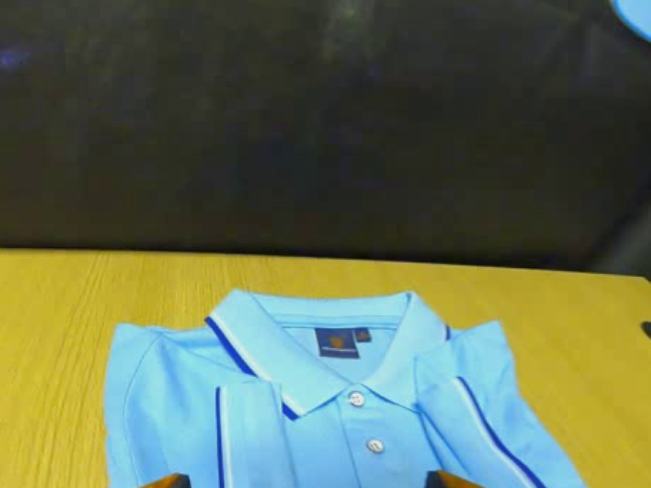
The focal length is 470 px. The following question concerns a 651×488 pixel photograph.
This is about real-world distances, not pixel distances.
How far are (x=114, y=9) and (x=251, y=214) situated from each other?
0.215 metres

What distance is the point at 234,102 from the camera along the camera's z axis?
313mm

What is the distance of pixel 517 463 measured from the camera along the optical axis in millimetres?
191

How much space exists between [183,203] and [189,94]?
0.321 feet

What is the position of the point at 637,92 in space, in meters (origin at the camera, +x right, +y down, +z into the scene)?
(0.322, -0.193, 0.371)

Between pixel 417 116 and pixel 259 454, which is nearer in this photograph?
pixel 259 454

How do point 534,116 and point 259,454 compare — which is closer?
point 259,454

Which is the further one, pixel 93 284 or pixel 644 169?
pixel 644 169

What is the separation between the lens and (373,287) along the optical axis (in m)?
0.372

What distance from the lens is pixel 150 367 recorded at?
0.229 m

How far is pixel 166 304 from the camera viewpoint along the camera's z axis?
301 millimetres

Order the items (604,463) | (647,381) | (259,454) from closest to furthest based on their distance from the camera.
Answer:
(259,454), (604,463), (647,381)

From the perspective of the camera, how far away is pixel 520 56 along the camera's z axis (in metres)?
0.338

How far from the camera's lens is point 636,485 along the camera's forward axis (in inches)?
7.49

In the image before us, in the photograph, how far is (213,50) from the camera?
287mm

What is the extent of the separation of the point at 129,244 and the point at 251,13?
0.744 ft

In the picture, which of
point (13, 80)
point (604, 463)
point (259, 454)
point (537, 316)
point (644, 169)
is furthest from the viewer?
point (644, 169)

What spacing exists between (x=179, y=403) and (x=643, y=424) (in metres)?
0.310

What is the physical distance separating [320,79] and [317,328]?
0.205 metres

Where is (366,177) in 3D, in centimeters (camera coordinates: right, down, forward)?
(3.4, -6.3, 37.3)

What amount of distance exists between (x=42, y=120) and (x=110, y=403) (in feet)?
0.770

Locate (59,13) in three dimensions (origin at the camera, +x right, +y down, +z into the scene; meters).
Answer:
(-0.180, -0.190, 0.239)

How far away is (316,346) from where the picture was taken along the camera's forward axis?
0.287 m
